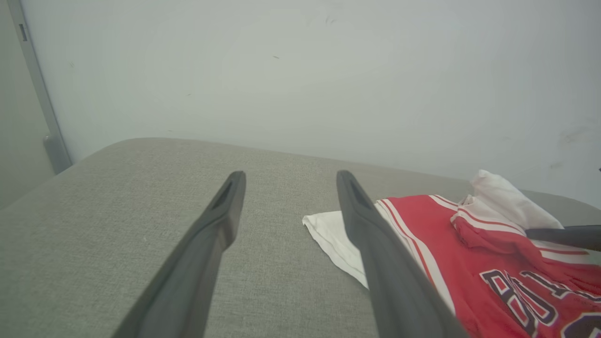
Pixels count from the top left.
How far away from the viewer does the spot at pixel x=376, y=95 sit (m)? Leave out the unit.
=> 0.570
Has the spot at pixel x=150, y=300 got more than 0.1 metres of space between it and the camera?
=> no
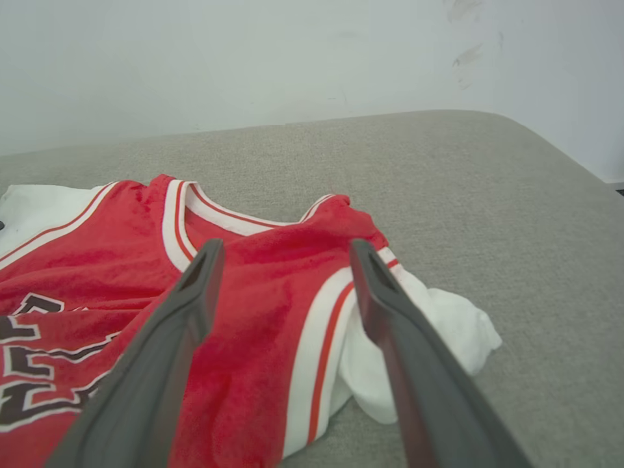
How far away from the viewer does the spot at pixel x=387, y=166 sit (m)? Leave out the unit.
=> 0.319
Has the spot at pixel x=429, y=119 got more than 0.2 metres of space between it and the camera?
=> yes
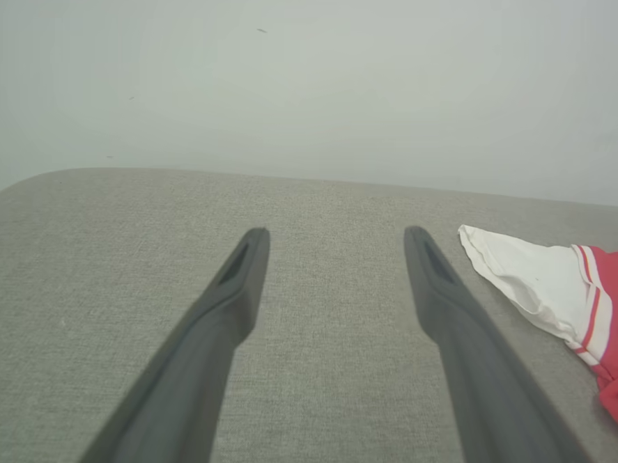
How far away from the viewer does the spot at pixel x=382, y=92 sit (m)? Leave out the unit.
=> 0.545
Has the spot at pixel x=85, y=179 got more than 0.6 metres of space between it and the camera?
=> no
